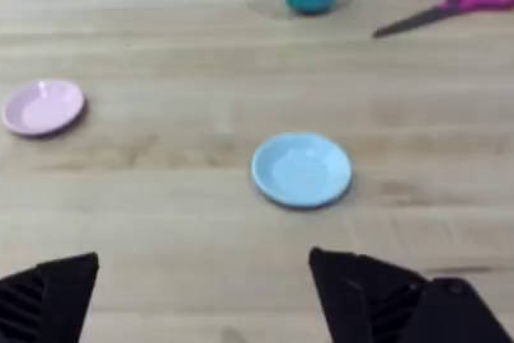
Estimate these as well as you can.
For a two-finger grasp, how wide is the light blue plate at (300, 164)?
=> Approximately 7.9 centimeters.
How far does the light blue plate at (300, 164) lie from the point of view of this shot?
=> Approximately 38.7 centimeters.
